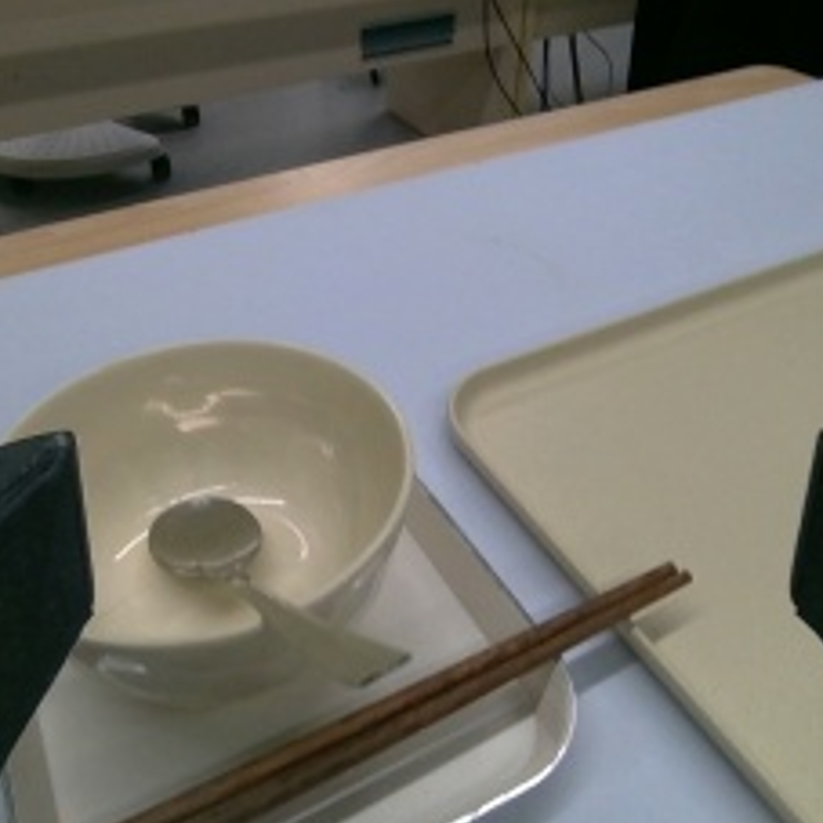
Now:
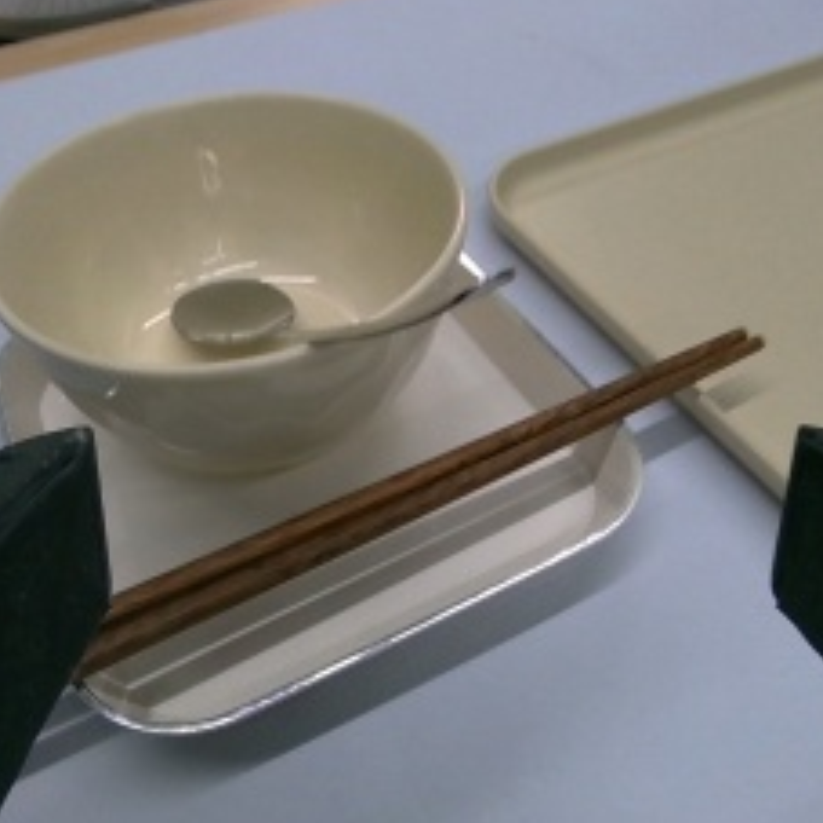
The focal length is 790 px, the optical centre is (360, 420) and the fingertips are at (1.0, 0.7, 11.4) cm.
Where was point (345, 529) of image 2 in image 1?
[296, 774]
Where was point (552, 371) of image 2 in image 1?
[499, 602]
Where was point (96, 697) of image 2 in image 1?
out of view
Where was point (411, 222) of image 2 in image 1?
[367, 466]
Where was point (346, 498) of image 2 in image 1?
[298, 741]
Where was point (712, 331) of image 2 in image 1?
[644, 565]
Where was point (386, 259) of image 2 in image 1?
[345, 493]
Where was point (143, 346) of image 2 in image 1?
[115, 577]
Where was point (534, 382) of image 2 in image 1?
[482, 608]
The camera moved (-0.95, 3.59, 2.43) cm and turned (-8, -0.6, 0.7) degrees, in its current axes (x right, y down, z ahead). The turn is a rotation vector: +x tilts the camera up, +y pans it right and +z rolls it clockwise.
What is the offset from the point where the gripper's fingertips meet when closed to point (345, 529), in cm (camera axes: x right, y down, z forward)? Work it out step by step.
Match in image 1: (296, 774)
Lens distortion: small
Without the rotation = (296, 774) rotated by (8, 0.6, -0.7) degrees = (311, 649)
Shift in y = 649 − 529 = 120 px
Pixels from centre = 649 − 420 = 229 px
Depth = (focal length × move down − pixels from centre × move ahead) / shift = (790 × 3.59 − 229 × 2.43) / 120 = (2836.1 − 556.47) / 120 = 2279.63 / 120 = 19.0 cm
Right of the camera = (x − centre x) × depth / focal length = (345 − 360) × 19.0 / 790 = -0.4 cm
Down from the camera = (y − centre y) × depth / focal length = (529 − 420) × 19.0 / 790 = 2.6 cm
Offset = (right, down, depth) − fingertips = (-0.4, 2.6, 19.0) − (1.0, 0.7, 11.4) = (-1.4, 1.9, 7.6) cm
Between the fingers? no
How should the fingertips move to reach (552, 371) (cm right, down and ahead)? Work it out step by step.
Match in image 1: (499, 602)
Lens distortion: small
Without the rotation = (499, 602) rotated by (8, 0.6, -0.7) degrees = (506, 487)
Shift in y = 487 − 371 = 116 px
Pixels from centre = 487 − 420 = 67 px
Depth = (focal length × move down − pixels from centre × move ahead) / shift = (790 × 3.59 − 67 × 2.43) / 116 = (2836.1 − 162.81) / 116 = 2673.29 / 116 = 23.0 cm
Right of the camera = (x − centre x) × depth / focal length = (552 − 360) × 23.0 / 790 = 5.6 cm
Down from the camera = (y − centre y) × depth / focal length = (371 − 420) × 23.0 / 790 = -1.4 cm
Offset = (right, down, depth) − fingertips = (5.6, -1.4, 23.0) − (1.0, 0.7, 11.4) = (4.6, -2.1, 11.6) cm
Between the fingers? no
